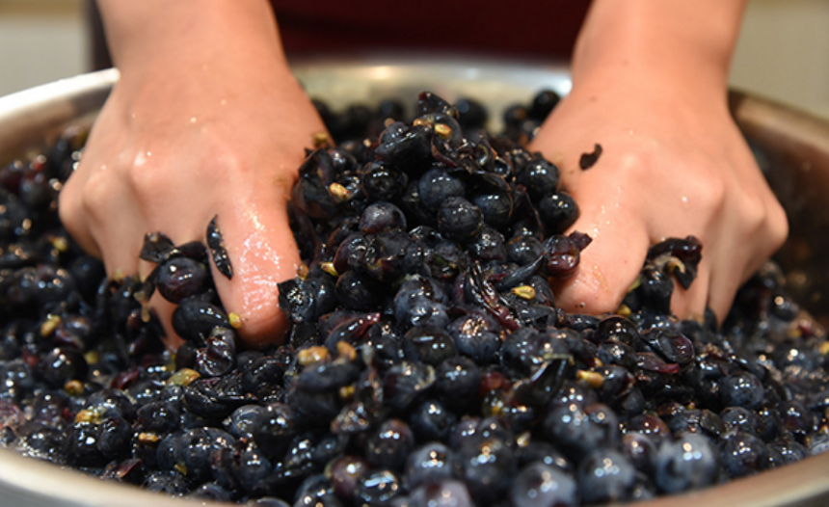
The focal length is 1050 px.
Along its longest axis, how long is the dark purple grape at pixel (581, 428) in inches?

0.7 in

From this vantage point, how far off is the dark purple grape at pixel (581, 428) in inches?

10.4 in

